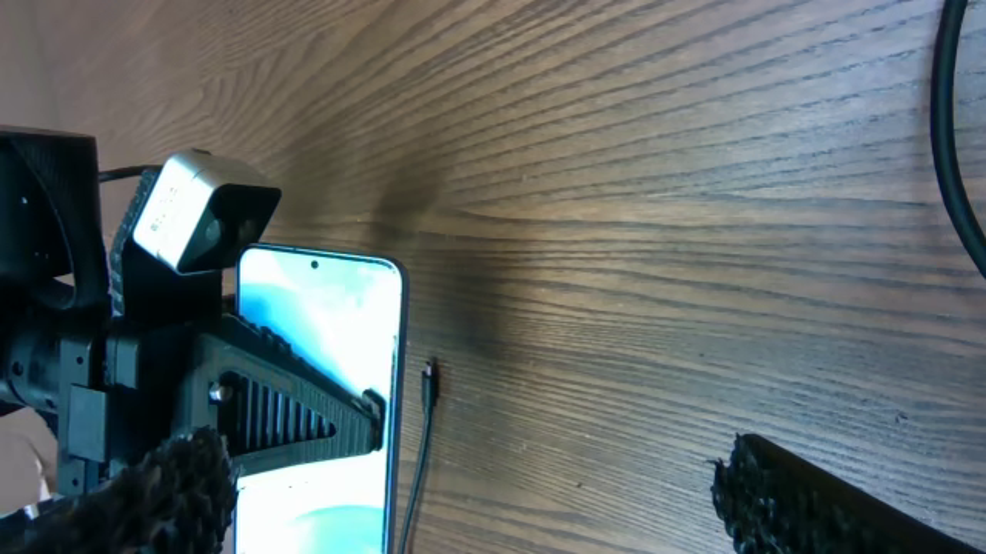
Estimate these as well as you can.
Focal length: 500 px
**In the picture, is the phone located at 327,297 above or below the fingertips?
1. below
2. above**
2

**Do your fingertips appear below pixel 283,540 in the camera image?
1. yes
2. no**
2

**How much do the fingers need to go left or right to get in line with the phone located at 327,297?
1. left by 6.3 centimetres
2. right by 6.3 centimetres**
1

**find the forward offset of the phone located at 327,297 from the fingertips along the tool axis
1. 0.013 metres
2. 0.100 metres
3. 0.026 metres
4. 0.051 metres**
2

